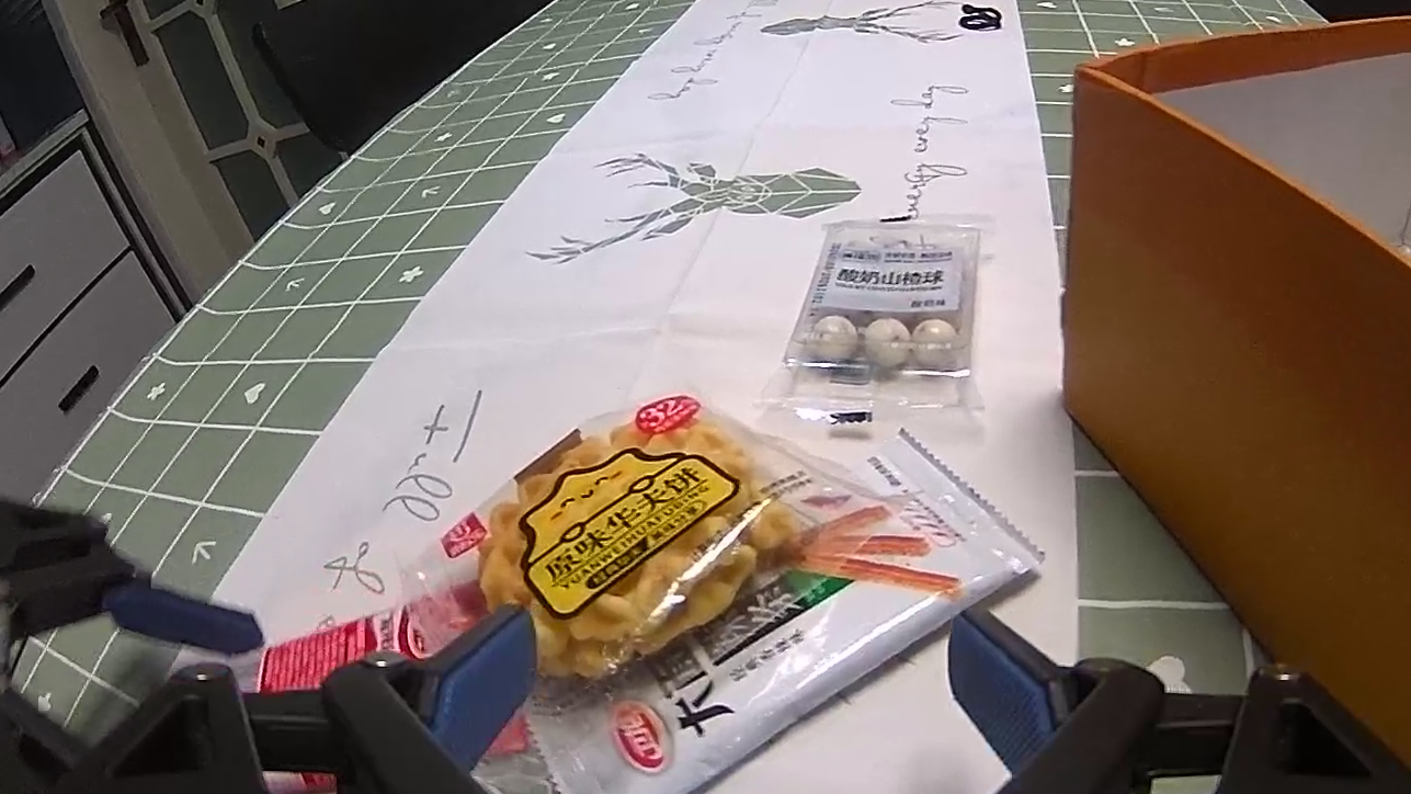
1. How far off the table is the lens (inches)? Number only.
7.4
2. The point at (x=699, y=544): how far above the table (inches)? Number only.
1.5
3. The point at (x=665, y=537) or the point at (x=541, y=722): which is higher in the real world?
point at (x=665, y=537)
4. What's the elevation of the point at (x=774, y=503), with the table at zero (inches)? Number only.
1.2
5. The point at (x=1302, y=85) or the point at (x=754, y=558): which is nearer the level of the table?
point at (x=754, y=558)
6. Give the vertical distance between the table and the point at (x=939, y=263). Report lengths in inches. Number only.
0.7
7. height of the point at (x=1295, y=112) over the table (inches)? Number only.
3.4
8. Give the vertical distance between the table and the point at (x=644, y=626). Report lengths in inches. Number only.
1.3
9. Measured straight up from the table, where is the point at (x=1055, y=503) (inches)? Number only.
0.0
